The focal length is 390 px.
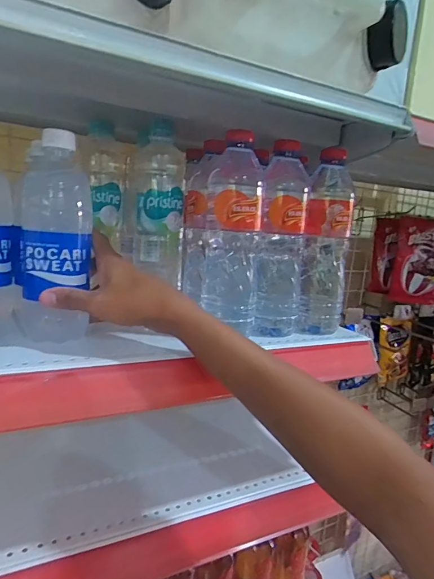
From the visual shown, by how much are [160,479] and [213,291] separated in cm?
23.2

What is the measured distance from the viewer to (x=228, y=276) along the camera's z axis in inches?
17.10

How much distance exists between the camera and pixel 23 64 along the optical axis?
399 millimetres

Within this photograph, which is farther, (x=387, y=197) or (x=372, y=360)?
(x=387, y=197)

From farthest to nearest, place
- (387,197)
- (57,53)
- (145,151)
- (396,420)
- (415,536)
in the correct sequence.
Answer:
(396,420)
(387,197)
(145,151)
(57,53)
(415,536)

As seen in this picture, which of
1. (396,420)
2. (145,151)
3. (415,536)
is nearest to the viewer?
(415,536)

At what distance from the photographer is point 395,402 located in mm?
1089

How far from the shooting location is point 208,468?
50.2 centimetres

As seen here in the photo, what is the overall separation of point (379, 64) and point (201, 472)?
0.53 meters

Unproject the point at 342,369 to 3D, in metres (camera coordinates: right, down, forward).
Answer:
(0.148, 0.094, 0.462)

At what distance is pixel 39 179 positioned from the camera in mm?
369

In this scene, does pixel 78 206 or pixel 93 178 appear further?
pixel 93 178

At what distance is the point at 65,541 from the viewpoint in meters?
0.37

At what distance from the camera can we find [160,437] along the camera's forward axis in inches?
22.17

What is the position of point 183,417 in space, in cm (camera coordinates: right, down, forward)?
(-5.2, 19.9, 61.0)

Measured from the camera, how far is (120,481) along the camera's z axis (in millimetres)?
461

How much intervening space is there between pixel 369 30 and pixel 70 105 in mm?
348

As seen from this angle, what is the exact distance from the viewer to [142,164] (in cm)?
47.4

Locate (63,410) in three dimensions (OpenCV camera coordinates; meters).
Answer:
(-0.127, 0.100, 0.324)

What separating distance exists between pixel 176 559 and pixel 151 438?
180mm

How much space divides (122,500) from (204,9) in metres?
0.50

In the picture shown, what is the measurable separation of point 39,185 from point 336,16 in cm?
35.3
